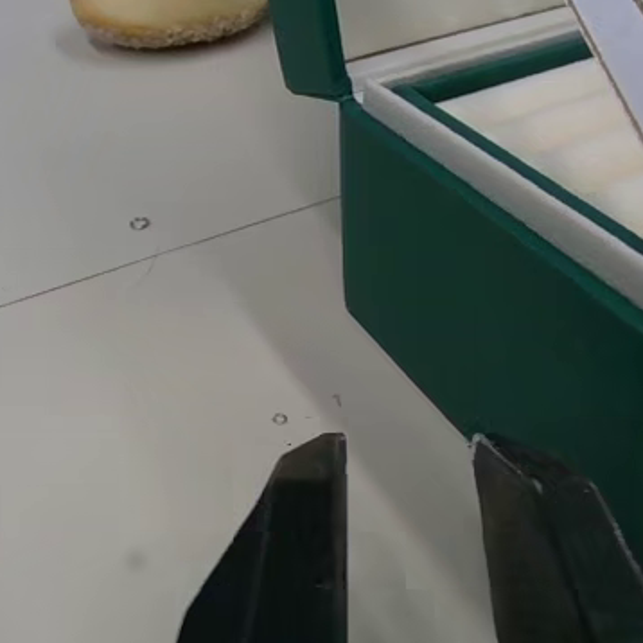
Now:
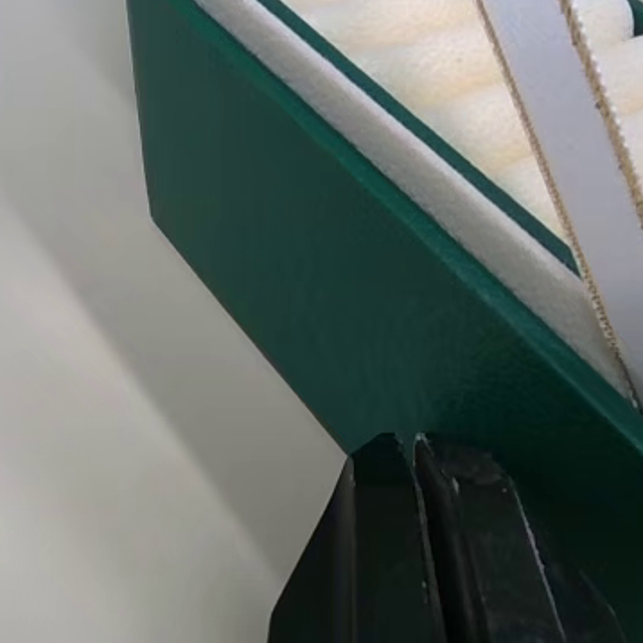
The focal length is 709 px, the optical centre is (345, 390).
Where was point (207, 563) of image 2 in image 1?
[400, 524]
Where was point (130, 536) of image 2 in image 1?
hidden
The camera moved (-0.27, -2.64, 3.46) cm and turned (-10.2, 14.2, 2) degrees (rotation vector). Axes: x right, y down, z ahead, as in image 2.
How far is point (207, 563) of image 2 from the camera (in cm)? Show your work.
Same point in image 1: (400, 524)
Lens distortion: small
Without the rotation = (400, 524) rotated by (10.2, -14.2, -2) degrees = (226, 397)
Shift in y = 397 − 563 = -166 px
Pixels from centre = 397 − 390 = 7 px
Depth = (focal length × move down − pixels from centre × move ahead) / shift = (709 × (-2.64) − 7 × 3.46) / (-166) = (-1871.76 − 24.22) / (-166) = -1895.98 / (-166) = 11.4 cm
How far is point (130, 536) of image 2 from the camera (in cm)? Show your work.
Same point in image 1: hidden, so can't triangulate
Depth ≈ 11.5 cm
